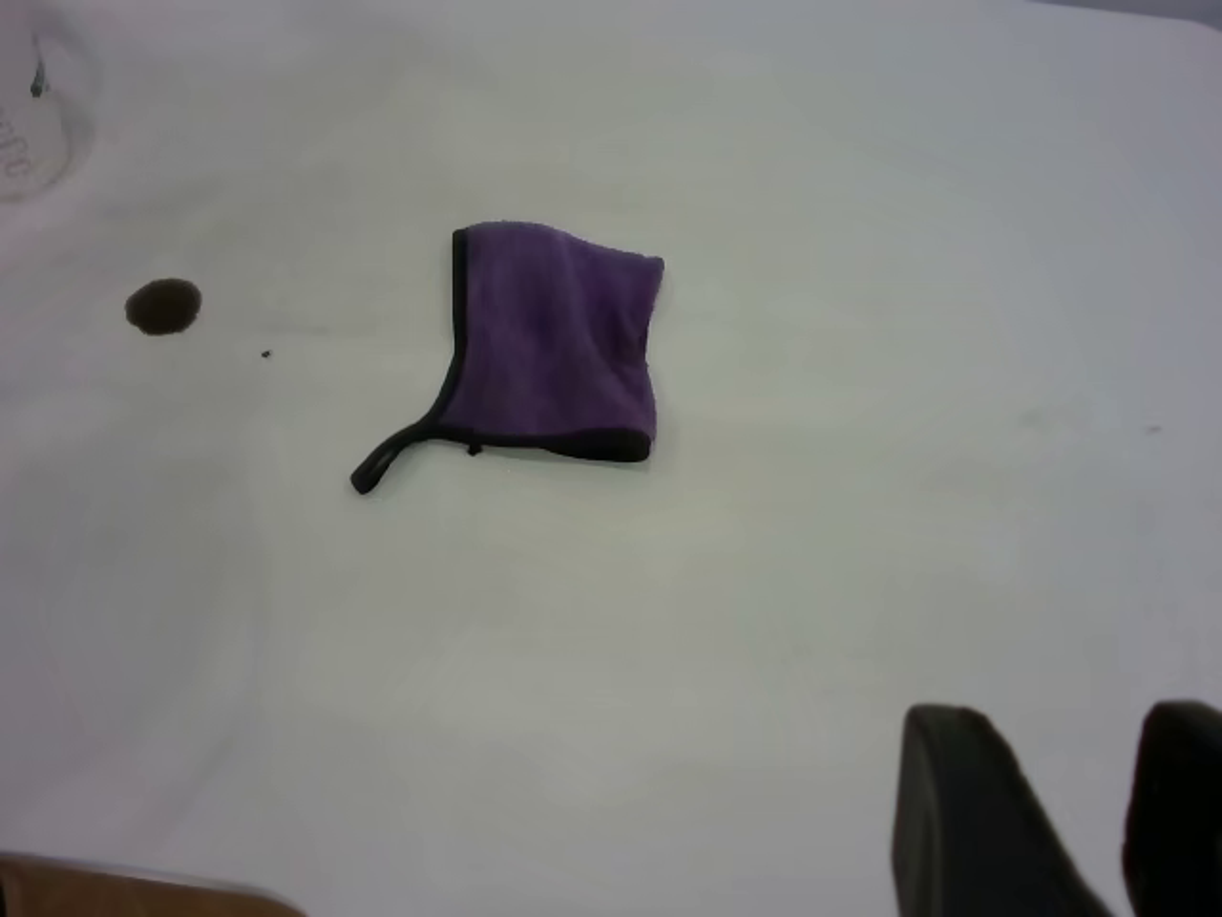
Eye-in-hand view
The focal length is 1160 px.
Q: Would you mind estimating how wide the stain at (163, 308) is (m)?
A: 0.037 m
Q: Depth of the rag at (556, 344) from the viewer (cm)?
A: 56.9 cm
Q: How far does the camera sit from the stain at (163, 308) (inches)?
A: 23.0 in
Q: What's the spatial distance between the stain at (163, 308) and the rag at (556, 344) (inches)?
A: 7.8 in
